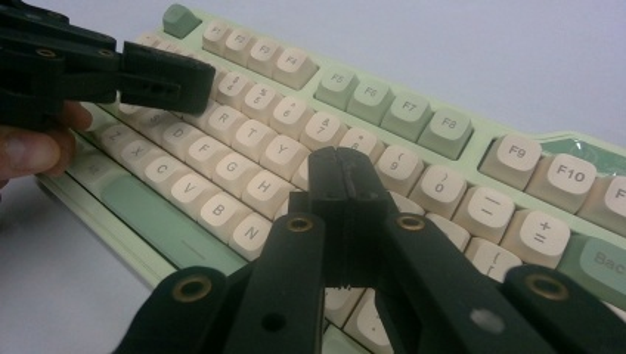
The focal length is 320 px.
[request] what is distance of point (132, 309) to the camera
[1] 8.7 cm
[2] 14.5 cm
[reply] [2] 14.5 cm
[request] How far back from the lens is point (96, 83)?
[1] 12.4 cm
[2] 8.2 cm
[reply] [1] 12.4 cm
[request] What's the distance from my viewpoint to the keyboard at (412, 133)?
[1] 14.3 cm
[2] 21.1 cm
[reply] [1] 14.3 cm
